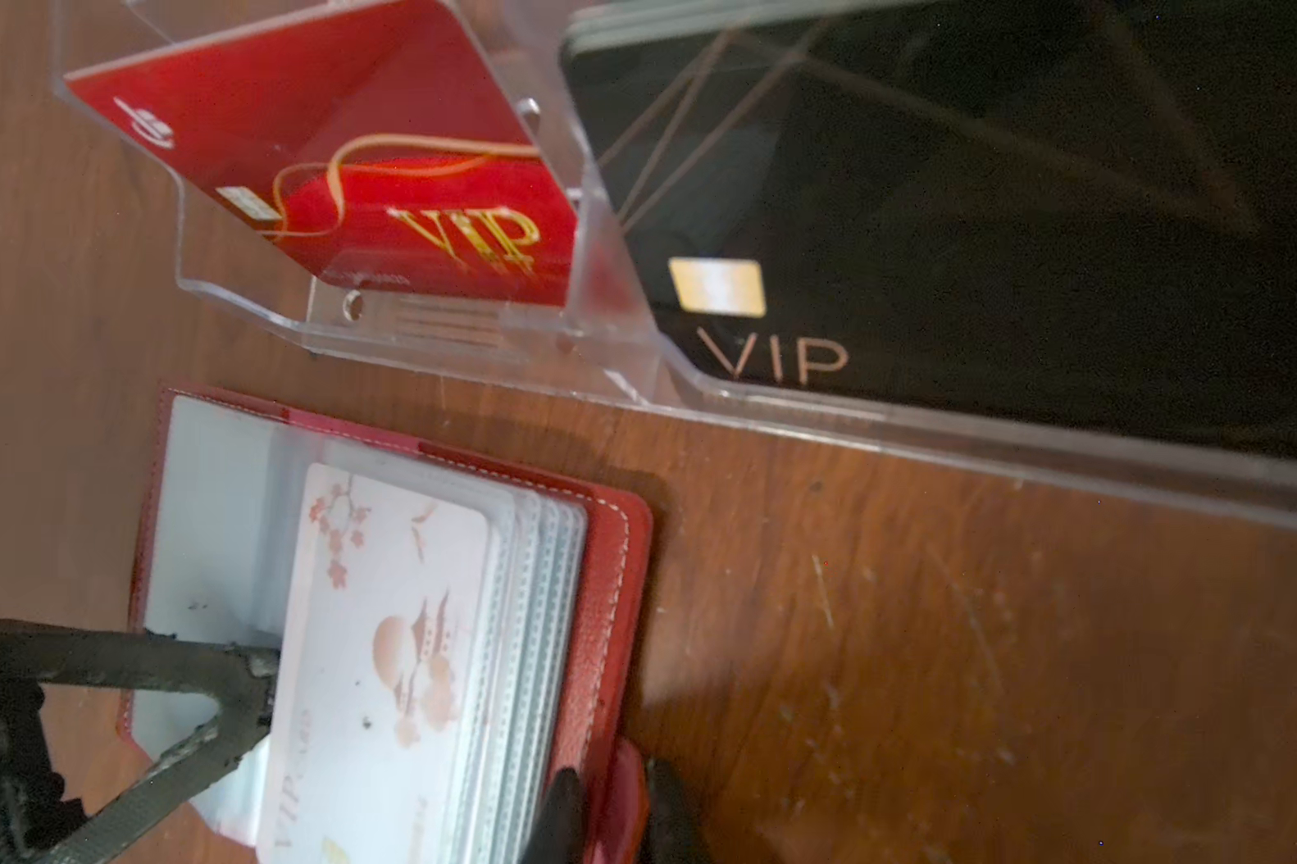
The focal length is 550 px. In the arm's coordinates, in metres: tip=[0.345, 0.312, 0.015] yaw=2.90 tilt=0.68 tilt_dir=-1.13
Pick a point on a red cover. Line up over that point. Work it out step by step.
Red cover: at (587, 746)
Spot straight below the gripper: (606, 796)
Error right in the image: about -0.005 m
Error up in the image: about 0.007 m
Image right, in the arm's axes = (cos(yaw), sin(yaw)) = (cos(2.90), sin(2.90)) = (-0.971, 0.239)
Image up, in the arm's axes = (-sin(yaw), cos(yaw)) = (-0.239, -0.971)
Move = error right * image right + error up * image up = -0.005 * (-0.971, 0.239) + 0.007 * (-0.239, -0.971) = (0.003, -0.008) m
Target = tip + move = (0.345, 0.312) + (0.003, -0.008) = (0.348, 0.304) m
Distance to move = sqrt(0.003^2 + (-0.008)^2) = 0.009 m
Already lined up (within 0.02 m)? 0.009 < 0.02, so yes
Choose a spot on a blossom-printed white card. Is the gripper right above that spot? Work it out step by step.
Blossom-printed white card: at (390, 555)
Spot straight below the gripper: (606, 796)
Error right in the image: about -0.042 m
Error up in the image: about 0.038 m
Image right, in the arm's axes = (cos(yaw), sin(yaw)) = (cos(2.90), sin(2.90)) = (-0.971, 0.239)
Image up, in the arm's axes = (-sin(yaw), cos(yaw)) = (-0.239, -0.971)
Move = error right * image right + error up * image up = -0.042 * (-0.971, 0.239) + 0.038 * (-0.239, -0.971) = (0.032, -0.047) m
Target = tip + move = (0.345, 0.312) + (0.032, -0.047) = (0.377, 0.265) m
Distance to move = sqrt(0.032^2 + (-0.047)^2) = 0.057 m
Lined up (within 0.02 m)? 0.057 >= 0.02, so no
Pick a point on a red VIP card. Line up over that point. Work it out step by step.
Red VIP card: at (335, 117)
Spot straight below the gripper: (606, 796)
Error right in the image: about -0.024 m
Error up in the image: about 0.098 m
Image right, in the arm's axes = (cos(yaw), sin(yaw)) = (cos(2.90), sin(2.90)) = (-0.971, 0.239)
Image up, in the arm's axes = (-sin(yaw), cos(yaw)) = (-0.239, -0.971)
Move = error right * image right + error up * image up = -0.024 * (-0.971, 0.239) + 0.098 * (-0.239, -0.971) = (0.000, -0.101) m
Target = tip + move = (0.345, 0.312) + (0.000, -0.101) = (0.345, 0.211) m
Distance to move = sqrt(0.000^2 + (-0.101)^2) = 0.101 m
Already lined up (within 0.02 m)? 0.101 >= 0.02, so no
